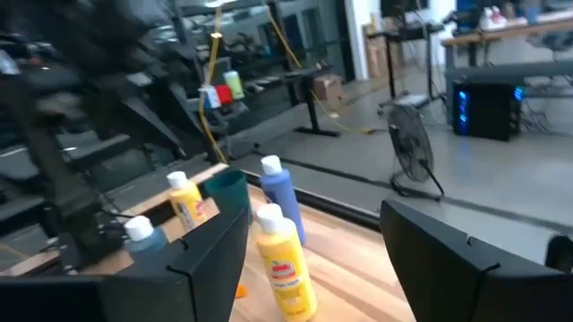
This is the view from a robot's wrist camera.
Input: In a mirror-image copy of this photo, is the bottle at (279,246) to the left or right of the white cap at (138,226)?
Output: Left
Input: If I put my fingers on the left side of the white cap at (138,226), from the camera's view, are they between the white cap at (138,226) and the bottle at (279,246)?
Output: No
